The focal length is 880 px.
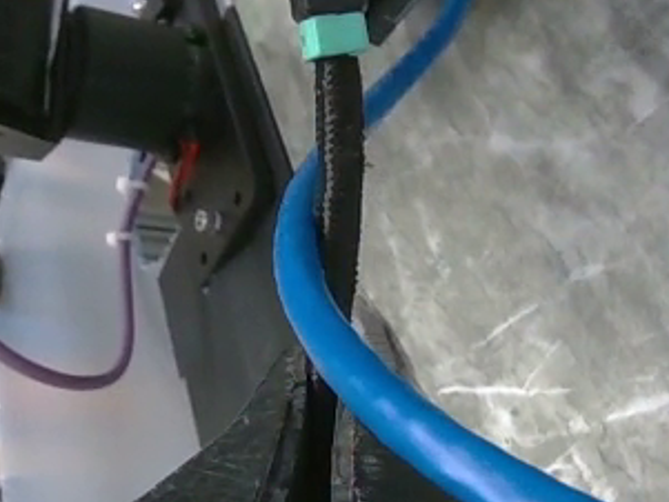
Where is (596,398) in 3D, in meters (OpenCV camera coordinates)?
(0.064, 0.036, 0.212)

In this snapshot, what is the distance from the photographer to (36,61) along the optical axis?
14.32 inches

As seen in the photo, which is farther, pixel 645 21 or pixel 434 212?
pixel 434 212

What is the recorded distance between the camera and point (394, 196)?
11.60 inches

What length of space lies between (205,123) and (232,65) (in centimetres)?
2.9

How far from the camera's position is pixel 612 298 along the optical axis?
0.211 metres

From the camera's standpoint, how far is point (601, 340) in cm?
21.3

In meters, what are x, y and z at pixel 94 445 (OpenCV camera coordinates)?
(-0.149, 0.121, 0.544)

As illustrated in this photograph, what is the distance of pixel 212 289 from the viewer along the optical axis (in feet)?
1.316

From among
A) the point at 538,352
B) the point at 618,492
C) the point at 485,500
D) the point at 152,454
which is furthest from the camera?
the point at 152,454

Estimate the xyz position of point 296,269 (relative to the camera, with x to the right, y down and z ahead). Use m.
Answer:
(-0.005, 0.003, 0.119)

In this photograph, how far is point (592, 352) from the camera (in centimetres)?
21.5

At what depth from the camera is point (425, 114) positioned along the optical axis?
28.4cm

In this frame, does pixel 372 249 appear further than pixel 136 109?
No

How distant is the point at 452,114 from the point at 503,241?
0.159 feet

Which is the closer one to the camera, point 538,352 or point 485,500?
point 485,500

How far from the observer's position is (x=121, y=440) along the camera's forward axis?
50.2cm

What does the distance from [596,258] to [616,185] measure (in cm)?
1.9

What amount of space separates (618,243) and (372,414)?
0.132m

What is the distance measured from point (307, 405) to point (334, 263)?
20mm

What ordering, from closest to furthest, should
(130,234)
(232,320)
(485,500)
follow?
(485,500)
(232,320)
(130,234)

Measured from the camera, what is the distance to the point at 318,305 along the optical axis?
0.114 metres

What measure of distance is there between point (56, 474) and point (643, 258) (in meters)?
0.513
